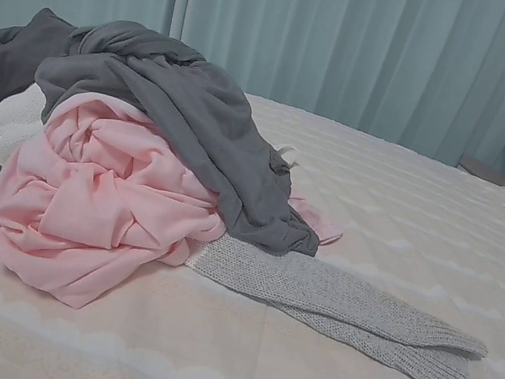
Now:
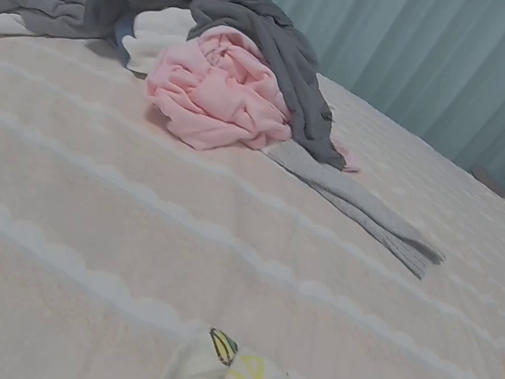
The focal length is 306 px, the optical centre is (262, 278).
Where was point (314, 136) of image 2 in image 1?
[261, 219]
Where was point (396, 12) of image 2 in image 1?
[341, 15]
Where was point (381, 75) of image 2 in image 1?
[343, 85]
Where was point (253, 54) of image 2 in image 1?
[135, 122]
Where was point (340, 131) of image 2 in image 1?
[307, 175]
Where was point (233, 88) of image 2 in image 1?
[106, 193]
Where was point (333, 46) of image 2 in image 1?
[284, 66]
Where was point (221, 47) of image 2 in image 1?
[81, 128]
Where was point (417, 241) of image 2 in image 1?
[445, 344]
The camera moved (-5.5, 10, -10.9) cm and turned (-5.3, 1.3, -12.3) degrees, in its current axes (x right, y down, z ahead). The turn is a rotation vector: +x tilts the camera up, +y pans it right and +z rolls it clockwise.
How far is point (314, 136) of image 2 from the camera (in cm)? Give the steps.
Same point in image 1: (261, 219)
Lens distortion: too large to triangulate
Depth by eye ≈ 33.6 cm
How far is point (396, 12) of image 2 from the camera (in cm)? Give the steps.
Same point in image 1: (341, 15)
Lens distortion: too large to triangulate
Depth by eye ≈ 91.9 cm
